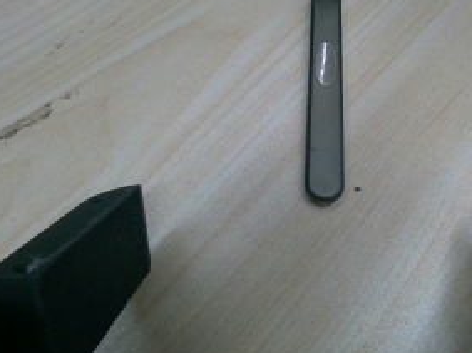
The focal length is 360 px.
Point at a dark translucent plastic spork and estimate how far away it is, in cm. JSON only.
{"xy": [323, 174], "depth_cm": 10.7}
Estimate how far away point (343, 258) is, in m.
0.10
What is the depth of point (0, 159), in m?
0.11
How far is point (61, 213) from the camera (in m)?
0.10
